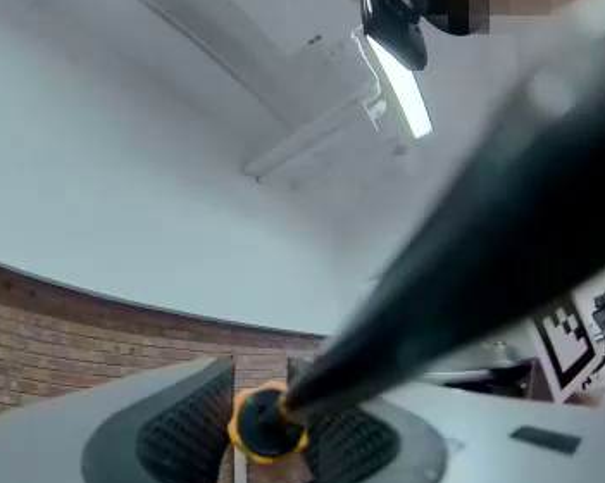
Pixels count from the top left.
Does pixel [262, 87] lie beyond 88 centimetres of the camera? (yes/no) Yes.
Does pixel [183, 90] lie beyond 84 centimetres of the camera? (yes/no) Yes.
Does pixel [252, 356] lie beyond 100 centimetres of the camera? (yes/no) Yes.
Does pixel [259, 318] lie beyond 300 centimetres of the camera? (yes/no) No.
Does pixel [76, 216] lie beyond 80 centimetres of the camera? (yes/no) Yes.
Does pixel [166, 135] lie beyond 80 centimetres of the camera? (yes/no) Yes.
